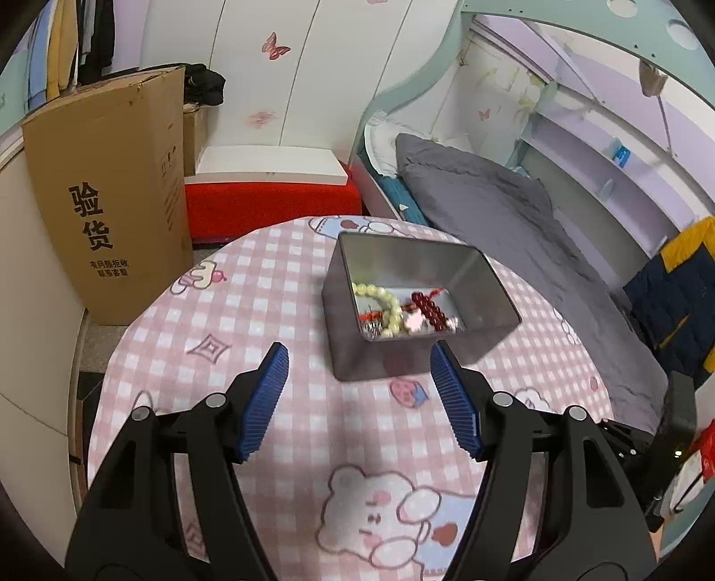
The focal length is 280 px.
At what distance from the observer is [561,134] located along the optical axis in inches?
48.93

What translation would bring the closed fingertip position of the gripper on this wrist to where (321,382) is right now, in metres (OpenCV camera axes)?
(-0.027, 0.043, 0.059)

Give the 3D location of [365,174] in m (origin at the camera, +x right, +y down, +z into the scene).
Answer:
(0.027, -0.473, 1.226)

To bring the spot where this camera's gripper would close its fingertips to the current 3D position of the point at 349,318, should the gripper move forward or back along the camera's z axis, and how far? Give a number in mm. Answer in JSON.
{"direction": "forward", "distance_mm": 38}

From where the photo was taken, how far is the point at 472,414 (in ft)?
0.23

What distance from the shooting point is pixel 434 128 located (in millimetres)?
1360

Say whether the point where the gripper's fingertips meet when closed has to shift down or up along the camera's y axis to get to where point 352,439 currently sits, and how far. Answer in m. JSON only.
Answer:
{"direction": "down", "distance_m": 0.077}

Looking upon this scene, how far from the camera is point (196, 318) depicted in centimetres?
19.0

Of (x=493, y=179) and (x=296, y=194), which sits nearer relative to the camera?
(x=296, y=194)

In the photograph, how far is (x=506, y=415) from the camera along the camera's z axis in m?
0.06

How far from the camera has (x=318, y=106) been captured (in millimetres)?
1115

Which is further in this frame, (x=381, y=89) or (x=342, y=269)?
(x=381, y=89)

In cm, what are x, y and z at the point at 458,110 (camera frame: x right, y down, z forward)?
(56.5, -94.3, 129.6)

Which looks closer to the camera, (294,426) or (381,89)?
(294,426)

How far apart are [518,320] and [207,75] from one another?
1.10 meters

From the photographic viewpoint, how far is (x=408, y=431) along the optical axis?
17.8cm

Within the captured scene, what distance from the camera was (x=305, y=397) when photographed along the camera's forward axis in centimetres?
17.8

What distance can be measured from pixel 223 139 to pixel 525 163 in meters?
1.93

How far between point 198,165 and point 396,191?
0.82 m

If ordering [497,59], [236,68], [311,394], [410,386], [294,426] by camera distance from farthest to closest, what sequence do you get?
[497,59] > [236,68] > [410,386] > [311,394] > [294,426]

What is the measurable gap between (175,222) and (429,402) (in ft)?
2.79

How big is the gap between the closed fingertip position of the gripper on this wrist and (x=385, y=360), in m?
0.05

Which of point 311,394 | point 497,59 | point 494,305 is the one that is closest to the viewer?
point 311,394

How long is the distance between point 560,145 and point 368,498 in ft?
6.49

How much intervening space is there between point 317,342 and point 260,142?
1255 millimetres

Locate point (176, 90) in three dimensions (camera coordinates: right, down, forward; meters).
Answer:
(-0.509, -0.513, 0.508)

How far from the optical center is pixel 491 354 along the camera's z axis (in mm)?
251
